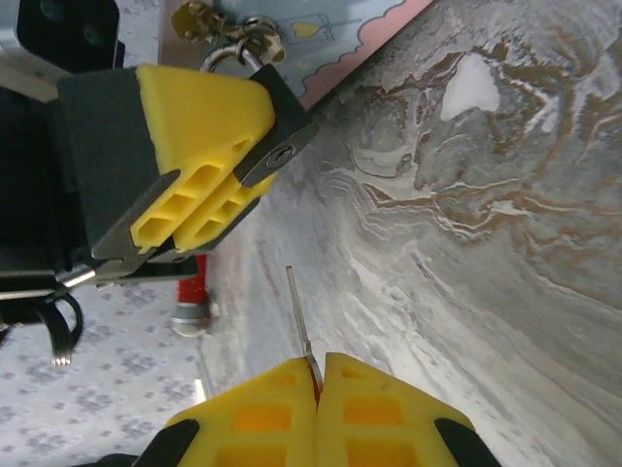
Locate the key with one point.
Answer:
[297,311]

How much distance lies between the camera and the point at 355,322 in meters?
0.16

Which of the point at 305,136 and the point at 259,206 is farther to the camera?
the point at 259,206

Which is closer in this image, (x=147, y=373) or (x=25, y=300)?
(x=25, y=300)

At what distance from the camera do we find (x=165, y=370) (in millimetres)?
645

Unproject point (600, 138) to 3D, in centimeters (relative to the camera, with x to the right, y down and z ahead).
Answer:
(5.8, -1.9, 7.5)

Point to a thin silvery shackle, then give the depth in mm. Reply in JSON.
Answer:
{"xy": [232, 53], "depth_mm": 140}

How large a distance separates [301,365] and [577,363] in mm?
58

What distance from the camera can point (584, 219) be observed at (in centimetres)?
7.8

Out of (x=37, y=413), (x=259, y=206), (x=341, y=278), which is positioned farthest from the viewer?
(x=37, y=413)

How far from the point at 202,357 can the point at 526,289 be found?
58.2 centimetres

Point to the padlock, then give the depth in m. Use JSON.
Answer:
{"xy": [290, 123], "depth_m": 0.120}

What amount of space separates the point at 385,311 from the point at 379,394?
0.07m

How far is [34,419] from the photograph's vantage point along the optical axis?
22.66 inches

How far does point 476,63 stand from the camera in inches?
4.12

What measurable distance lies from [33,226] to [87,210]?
27 mm

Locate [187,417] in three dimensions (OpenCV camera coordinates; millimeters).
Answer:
(-22, 32, 65)

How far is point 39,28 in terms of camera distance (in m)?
0.14

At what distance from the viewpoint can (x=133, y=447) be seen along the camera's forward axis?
63.7cm

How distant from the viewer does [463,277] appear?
0.11 metres
